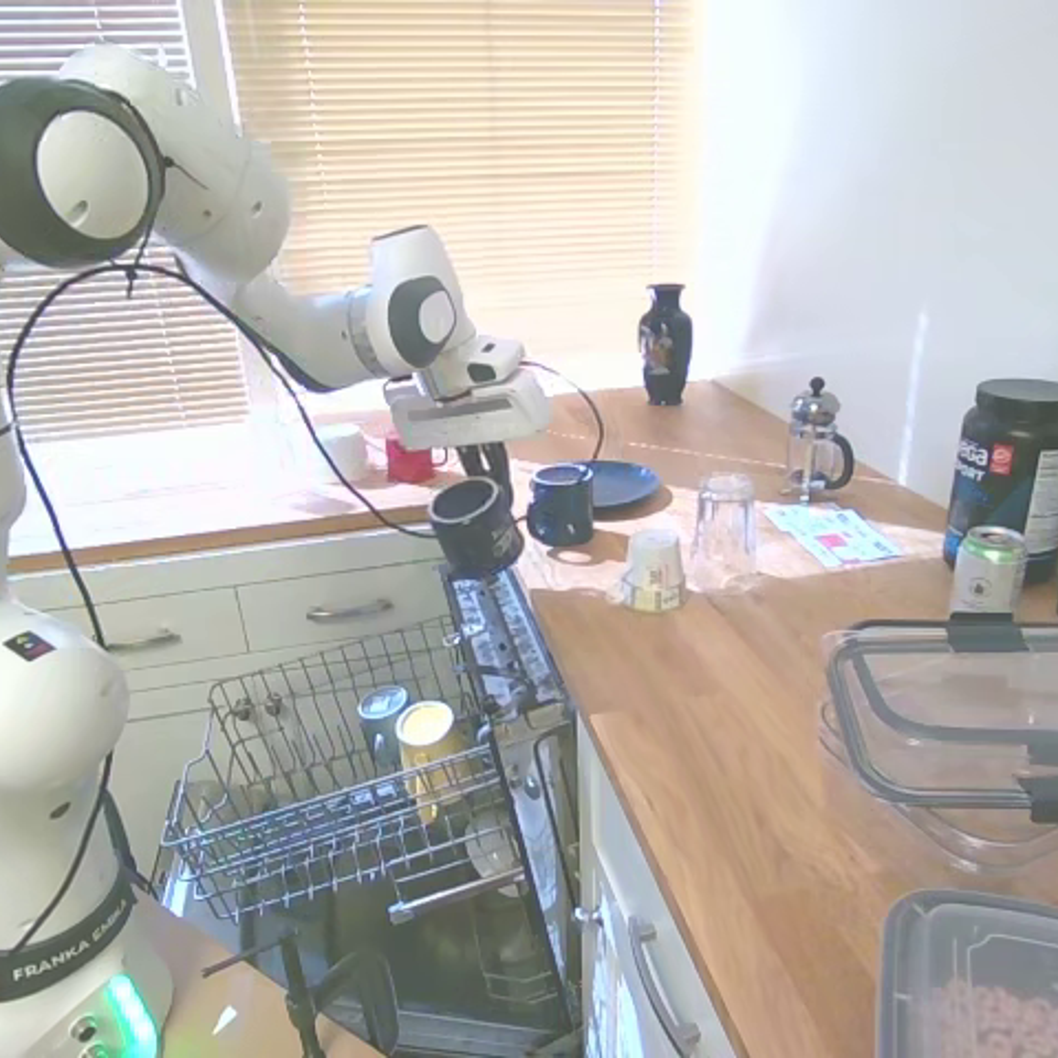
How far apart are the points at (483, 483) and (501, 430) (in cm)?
9.2
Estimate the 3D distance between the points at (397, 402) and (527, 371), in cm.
17.1
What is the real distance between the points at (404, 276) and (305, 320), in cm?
11.2
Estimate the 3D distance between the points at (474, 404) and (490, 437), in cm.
4.4
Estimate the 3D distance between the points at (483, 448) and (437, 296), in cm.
21.4
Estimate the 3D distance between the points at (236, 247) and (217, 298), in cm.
12.3
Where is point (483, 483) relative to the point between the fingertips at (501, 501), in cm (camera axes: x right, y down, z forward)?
-2.1, -2.1, -1.9
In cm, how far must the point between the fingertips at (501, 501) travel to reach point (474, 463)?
6.3
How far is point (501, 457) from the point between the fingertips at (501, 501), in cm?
6.5
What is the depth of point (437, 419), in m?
1.03
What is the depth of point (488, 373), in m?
0.94
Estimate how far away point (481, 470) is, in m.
1.06
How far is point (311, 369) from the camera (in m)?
0.90
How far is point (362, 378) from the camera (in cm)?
89.9
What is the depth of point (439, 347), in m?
0.88
